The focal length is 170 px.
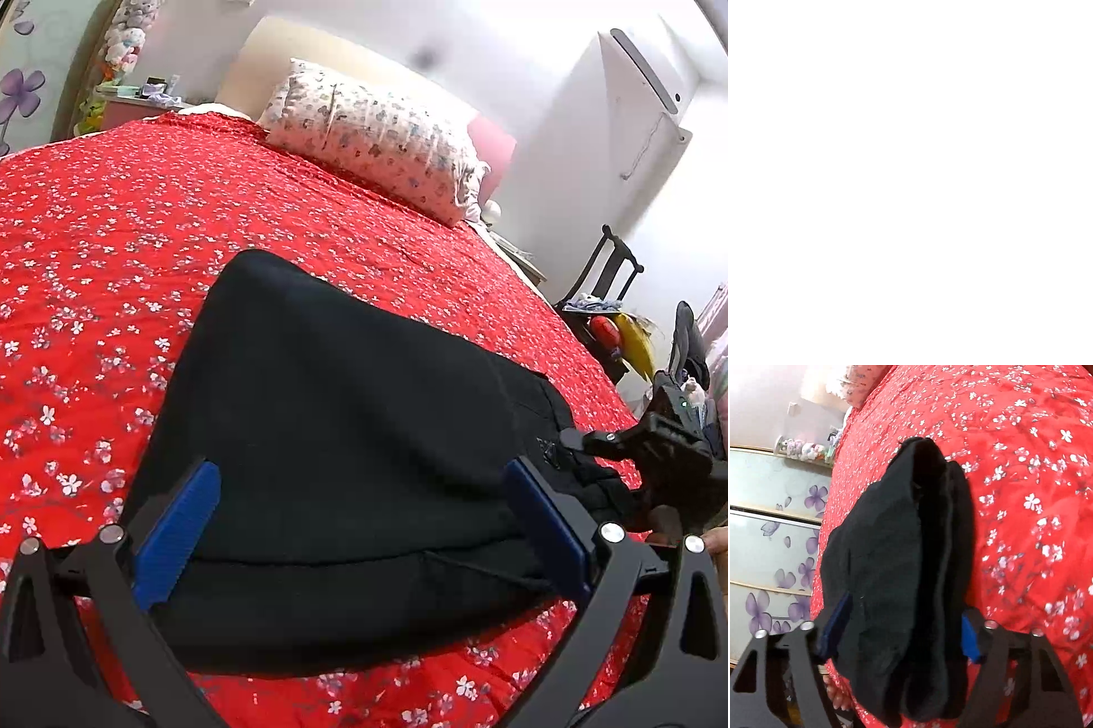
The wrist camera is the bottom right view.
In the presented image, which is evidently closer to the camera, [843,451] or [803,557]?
[843,451]

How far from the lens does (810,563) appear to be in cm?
157.4

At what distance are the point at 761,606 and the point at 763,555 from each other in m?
0.511

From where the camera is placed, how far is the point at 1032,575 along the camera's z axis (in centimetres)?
7.8

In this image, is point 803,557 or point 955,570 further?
point 803,557

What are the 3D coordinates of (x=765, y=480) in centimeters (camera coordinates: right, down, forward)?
(-172.1, -80.5, 137.7)

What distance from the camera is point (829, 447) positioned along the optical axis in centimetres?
154.8

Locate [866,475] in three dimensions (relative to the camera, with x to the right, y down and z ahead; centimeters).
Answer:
(-10.0, -16.4, 36.2)

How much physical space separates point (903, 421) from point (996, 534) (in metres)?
0.281

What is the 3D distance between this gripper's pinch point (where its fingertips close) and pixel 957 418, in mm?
187

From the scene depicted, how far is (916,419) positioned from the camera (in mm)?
221

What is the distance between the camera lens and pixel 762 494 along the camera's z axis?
4.378ft

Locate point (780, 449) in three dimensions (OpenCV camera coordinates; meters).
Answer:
(-1.548, -1.182, 1.378)

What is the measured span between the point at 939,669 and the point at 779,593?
1.733 metres

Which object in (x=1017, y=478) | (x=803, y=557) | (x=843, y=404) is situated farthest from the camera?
(x=803, y=557)

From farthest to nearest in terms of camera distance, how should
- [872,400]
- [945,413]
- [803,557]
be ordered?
[803,557] → [872,400] → [945,413]

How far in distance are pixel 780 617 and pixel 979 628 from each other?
1764 mm

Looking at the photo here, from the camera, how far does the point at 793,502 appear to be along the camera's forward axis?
1.582 metres

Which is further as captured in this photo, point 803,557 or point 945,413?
point 803,557

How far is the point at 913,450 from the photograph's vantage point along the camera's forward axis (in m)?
0.107

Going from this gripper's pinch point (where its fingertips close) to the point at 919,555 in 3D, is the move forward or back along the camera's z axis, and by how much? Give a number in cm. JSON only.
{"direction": "back", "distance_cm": 3.2}

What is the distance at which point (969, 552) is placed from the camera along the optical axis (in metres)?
0.113

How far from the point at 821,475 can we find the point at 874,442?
6.379ft

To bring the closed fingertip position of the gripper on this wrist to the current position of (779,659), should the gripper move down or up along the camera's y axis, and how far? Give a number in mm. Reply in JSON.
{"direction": "down", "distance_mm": 19}

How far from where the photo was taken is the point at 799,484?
1662 mm

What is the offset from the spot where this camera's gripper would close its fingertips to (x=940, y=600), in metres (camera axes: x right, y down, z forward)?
(0.025, -0.005, -0.031)
